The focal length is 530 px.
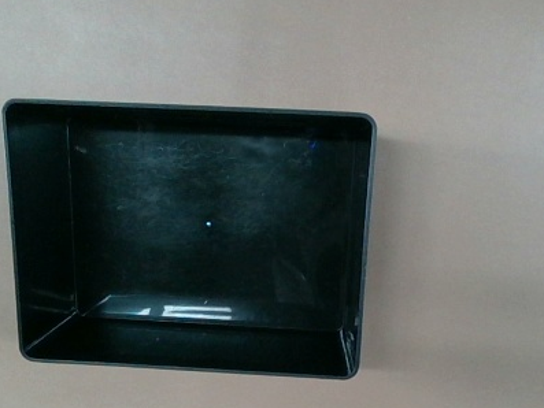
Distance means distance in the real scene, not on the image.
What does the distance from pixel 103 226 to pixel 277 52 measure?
0.260 meters

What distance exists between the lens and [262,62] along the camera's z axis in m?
0.546

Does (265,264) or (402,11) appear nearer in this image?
(402,11)

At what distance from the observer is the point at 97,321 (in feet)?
1.932

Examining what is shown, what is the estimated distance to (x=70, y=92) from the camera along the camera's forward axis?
570 millimetres

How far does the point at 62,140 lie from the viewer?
568 mm

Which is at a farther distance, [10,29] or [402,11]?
[10,29]

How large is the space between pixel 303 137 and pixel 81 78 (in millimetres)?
235

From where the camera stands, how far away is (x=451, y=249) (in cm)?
54.9

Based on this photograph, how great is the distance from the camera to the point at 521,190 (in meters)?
0.535

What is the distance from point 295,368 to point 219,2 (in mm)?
364

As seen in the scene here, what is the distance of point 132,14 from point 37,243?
0.245m

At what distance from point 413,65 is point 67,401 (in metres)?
0.534

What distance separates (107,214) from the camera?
582 millimetres

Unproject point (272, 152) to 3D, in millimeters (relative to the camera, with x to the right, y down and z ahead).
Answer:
(1, -52, 555)

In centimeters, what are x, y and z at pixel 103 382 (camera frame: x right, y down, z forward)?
(-19.4, 20.6, 60.5)

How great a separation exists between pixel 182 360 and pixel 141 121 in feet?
0.810

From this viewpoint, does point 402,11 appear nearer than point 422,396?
Yes

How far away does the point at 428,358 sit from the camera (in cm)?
56.4

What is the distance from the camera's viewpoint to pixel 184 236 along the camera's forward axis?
1.891 feet

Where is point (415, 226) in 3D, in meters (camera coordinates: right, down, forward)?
(0.151, 0.024, 0.550)
